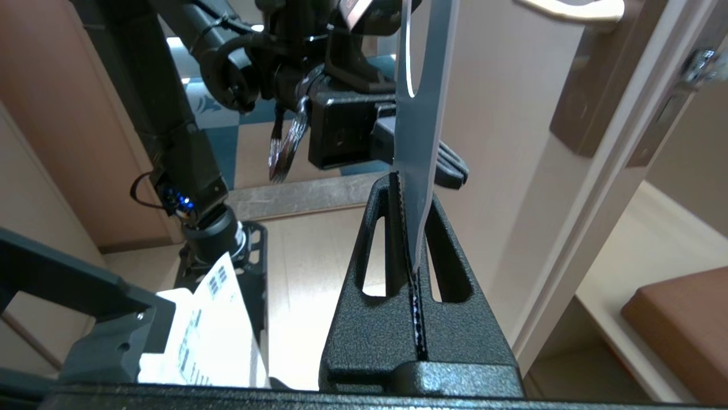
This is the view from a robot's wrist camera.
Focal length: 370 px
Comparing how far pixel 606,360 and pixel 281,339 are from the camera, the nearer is pixel 606,360.
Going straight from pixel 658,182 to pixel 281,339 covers 1228 mm.
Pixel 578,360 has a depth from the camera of 999 mm.
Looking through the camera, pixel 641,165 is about 401 mm away.
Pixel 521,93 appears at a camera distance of 559 mm.
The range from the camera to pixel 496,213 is 675 mm.
